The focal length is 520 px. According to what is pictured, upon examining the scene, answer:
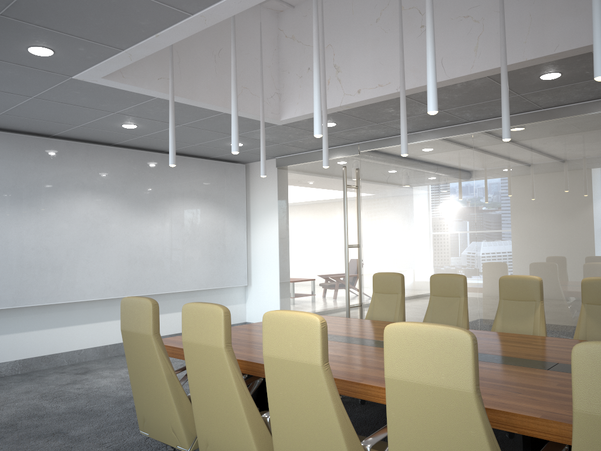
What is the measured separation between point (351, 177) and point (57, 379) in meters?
5.48

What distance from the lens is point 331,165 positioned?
934cm

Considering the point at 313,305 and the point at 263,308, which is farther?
the point at 263,308

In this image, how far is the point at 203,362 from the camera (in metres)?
3.36

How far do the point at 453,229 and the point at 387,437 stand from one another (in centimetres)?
385

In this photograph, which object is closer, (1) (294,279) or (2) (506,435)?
(2) (506,435)

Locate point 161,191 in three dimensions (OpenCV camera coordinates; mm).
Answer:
(-2459, -606, 9180)

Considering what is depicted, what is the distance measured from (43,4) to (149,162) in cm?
544

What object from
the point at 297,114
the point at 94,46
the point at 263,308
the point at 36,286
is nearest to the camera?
the point at 94,46

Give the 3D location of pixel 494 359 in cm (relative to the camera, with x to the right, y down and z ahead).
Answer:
(143, 99, 384)

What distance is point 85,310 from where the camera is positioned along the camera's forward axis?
829cm

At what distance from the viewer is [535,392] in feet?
9.76

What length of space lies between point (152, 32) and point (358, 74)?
9.39ft

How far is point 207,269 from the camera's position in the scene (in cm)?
987

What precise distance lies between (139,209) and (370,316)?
179 inches

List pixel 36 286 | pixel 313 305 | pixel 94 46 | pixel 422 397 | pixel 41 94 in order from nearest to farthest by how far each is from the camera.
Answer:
1. pixel 422 397
2. pixel 94 46
3. pixel 41 94
4. pixel 36 286
5. pixel 313 305

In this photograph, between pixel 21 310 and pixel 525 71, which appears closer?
pixel 525 71

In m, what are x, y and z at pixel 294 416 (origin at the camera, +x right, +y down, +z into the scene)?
(-0.03, 1.06, 2.91)

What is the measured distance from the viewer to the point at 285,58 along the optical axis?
7.13 meters

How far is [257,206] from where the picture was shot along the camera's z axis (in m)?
10.7

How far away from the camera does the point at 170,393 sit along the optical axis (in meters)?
3.75

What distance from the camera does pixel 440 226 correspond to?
26.0ft

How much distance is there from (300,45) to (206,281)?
4.84 meters
